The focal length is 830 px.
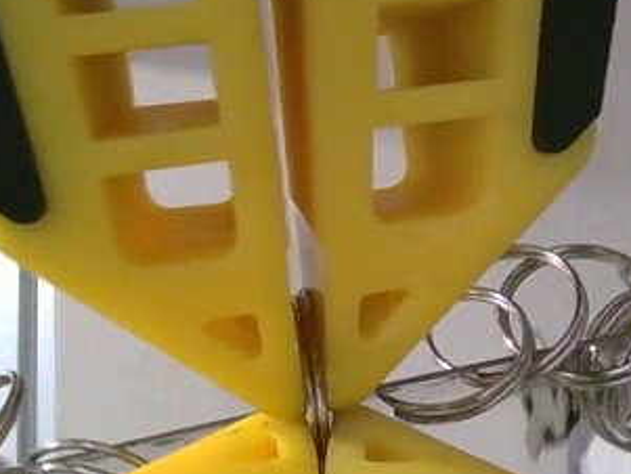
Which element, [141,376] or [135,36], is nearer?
[135,36]

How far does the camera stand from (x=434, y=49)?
75 millimetres

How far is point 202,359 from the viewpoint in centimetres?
7.9

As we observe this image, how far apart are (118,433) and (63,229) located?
362mm

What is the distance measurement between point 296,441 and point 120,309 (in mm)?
23

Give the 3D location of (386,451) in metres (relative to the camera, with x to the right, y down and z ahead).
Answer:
(0.007, 0.021, 0.083)

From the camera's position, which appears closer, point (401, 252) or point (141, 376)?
point (401, 252)

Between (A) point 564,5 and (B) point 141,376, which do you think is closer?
(A) point 564,5

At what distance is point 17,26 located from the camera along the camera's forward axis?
0.061 m

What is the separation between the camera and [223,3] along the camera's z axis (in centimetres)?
6.2

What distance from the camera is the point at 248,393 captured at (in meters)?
0.083

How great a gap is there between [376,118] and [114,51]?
0.022m

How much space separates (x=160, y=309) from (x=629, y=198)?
42.8cm

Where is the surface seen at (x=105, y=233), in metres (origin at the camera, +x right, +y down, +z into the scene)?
(-0.018, 0.000, 0.071)

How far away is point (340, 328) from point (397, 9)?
0.101 ft

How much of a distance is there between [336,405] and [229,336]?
0.014m

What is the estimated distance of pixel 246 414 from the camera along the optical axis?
0.417 meters

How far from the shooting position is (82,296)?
0.241ft

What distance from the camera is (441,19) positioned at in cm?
7.3

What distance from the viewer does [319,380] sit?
0.086 meters

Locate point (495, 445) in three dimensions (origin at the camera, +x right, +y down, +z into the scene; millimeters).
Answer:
(89, 102, 417)
